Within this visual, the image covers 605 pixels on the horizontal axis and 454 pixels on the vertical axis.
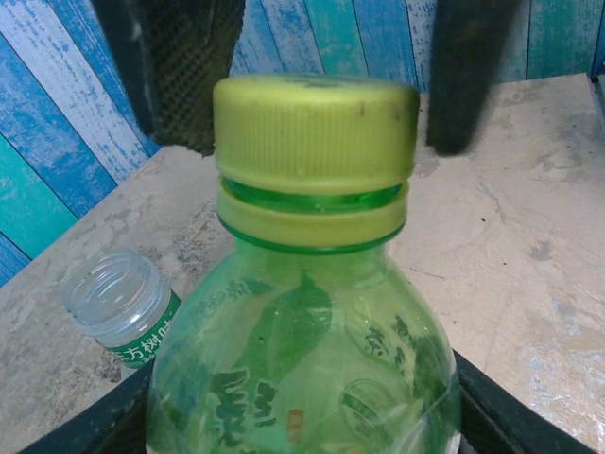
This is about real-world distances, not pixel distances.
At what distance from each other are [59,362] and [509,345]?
0.40 m

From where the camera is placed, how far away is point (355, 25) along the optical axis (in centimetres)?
60.1

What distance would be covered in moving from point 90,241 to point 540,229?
562mm

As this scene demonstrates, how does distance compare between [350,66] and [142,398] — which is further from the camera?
[350,66]

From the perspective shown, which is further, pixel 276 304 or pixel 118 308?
pixel 118 308

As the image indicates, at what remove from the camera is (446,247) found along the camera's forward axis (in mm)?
324

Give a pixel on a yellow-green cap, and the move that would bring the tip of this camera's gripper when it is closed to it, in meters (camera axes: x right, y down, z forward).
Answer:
[314, 132], offset (0.001, -0.047, -0.041)

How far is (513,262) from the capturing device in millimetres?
291

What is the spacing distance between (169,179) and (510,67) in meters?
0.57

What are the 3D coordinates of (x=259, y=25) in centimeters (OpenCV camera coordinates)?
(-8.1, -36.8, 66.7)

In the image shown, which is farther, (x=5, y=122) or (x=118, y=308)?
(x=5, y=122)

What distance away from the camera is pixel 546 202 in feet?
1.07

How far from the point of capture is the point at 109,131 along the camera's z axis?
0.67 meters

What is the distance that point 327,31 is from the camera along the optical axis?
2.054ft

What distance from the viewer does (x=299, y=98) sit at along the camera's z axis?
5.4 centimetres

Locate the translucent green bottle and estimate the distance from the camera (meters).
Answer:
(302, 359), 0.055 meters

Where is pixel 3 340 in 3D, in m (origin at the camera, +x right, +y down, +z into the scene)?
(-0.346, 0.129, 0.420)

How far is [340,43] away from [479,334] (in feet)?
1.79

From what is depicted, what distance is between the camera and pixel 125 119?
69.3cm
